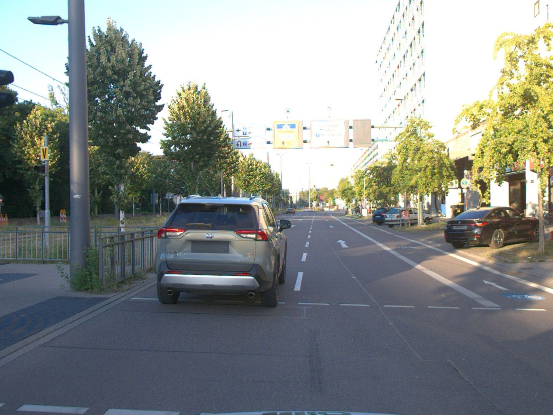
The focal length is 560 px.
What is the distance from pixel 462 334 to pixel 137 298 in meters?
5.51

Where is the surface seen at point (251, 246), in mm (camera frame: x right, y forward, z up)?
(-334, 7562, -498)

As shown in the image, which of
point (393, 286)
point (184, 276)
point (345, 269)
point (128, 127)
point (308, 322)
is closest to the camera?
point (184, 276)

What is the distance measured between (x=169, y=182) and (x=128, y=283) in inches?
2712

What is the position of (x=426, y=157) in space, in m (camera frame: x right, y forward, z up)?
(9.42, 35.02, 3.00)

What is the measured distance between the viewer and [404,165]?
36424mm

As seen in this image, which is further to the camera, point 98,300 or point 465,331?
point 98,300

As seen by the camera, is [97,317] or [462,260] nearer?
[97,317]

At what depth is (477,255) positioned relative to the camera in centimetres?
2064

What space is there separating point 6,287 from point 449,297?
8537 mm

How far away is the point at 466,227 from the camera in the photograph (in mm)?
20368

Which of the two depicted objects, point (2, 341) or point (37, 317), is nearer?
point (2, 341)

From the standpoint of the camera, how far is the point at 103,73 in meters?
16.7

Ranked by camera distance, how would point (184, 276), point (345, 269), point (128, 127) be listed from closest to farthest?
point (184, 276) < point (345, 269) < point (128, 127)

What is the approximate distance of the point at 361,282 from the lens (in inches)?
488

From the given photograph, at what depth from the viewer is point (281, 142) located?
40.2m

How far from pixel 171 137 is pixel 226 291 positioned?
2109 cm

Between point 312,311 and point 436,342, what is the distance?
2.34 m

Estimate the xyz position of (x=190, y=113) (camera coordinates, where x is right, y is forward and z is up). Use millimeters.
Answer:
(-4198, 27158, 4362)

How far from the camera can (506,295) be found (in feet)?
34.6

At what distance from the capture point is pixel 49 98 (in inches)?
3073

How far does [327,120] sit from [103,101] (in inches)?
996

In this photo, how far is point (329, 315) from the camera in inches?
334
